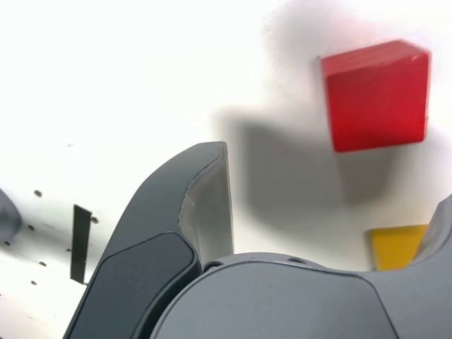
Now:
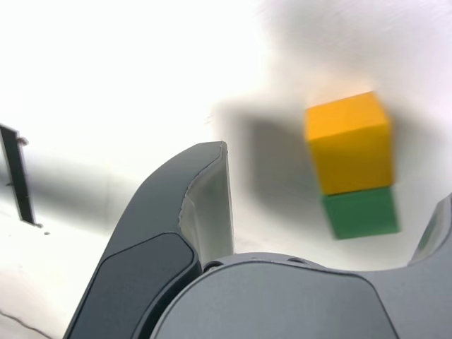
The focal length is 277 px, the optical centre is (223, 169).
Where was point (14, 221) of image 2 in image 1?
[63, 278]
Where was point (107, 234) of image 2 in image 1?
hidden
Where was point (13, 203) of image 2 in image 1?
[68, 264]
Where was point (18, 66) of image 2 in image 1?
[110, 168]
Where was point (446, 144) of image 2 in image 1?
out of view
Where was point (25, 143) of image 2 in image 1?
[96, 221]
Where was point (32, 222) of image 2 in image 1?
[82, 282]
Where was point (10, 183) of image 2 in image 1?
[70, 249]
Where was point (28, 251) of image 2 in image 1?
[68, 303]
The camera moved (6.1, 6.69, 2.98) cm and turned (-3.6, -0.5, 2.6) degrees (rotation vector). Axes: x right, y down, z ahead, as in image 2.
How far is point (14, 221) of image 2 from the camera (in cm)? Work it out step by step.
In image 1: (63, 278)
Lens distortion: small
Without the rotation = (63, 278) rotated by (3.6, 0.5, -2.6) degrees = (74, 265)
Disparity in x = 74 - 14 = 60 px
Pixels from centre = 74 - 223 = -149 px
Depth = (focal length * move right - pixels from centre * move ahead) / disparity = (277 * 6.1 - (-149) * 2.98) / 60 = (1689.7 - (-444.02)) / 60 = 2133.72 / 60 = 35.6 cm
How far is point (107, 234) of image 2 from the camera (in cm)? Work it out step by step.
In image 1: hidden, so can't triangulate
Estimated depth ~ 31.8 cm
